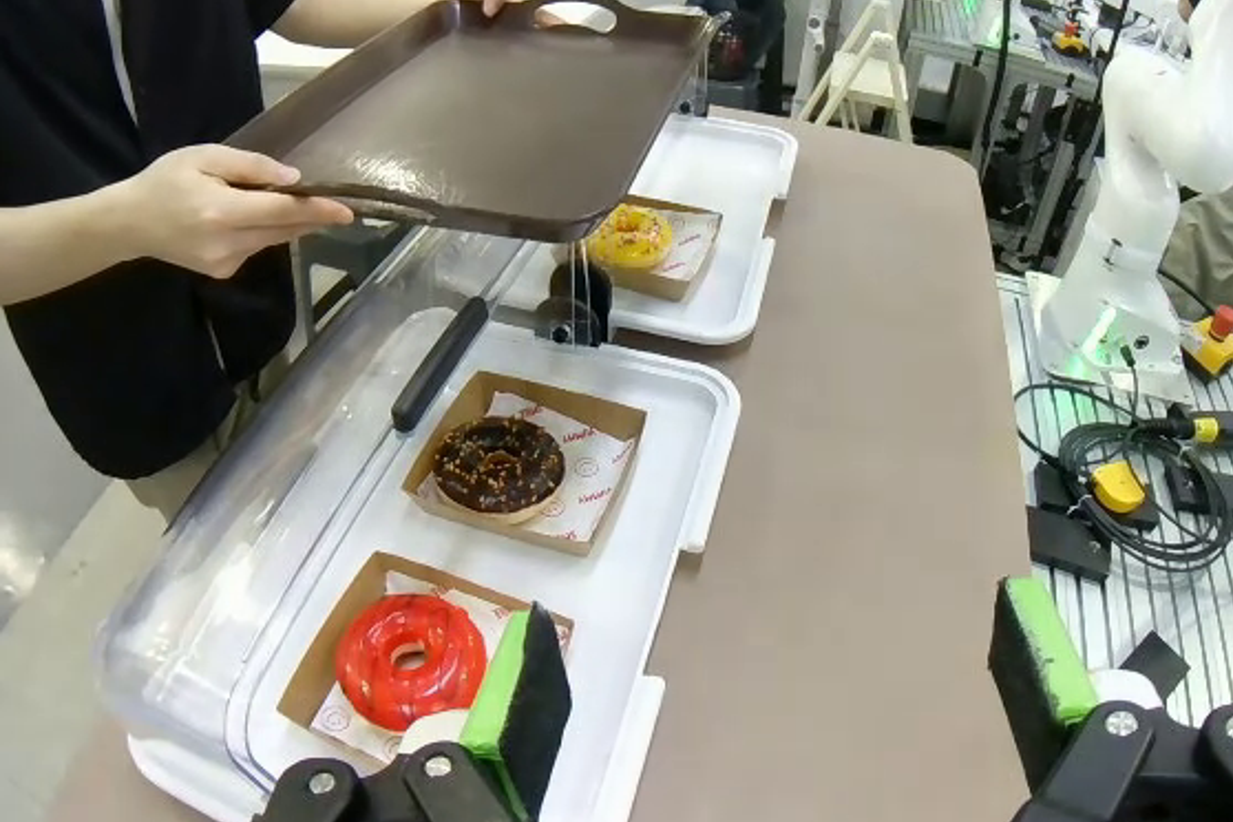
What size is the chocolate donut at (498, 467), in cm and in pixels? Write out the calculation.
True size ~ 9.2 cm
Edges: (434, 467), (564, 467)
Size in pixels = 564 - 434 = 130 px
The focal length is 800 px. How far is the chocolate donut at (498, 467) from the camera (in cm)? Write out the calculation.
Depth = focal length * true size / size in pixels = 800 * 9.2 / 130 = 56.6 cm
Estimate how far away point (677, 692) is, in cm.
47.0
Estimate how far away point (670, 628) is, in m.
0.50
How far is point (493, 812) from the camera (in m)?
0.10
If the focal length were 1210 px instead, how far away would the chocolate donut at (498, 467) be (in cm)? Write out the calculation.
Depth = focal length * true size / size in pixels = 1210 * 9.2 / 130 = 85.6 cm
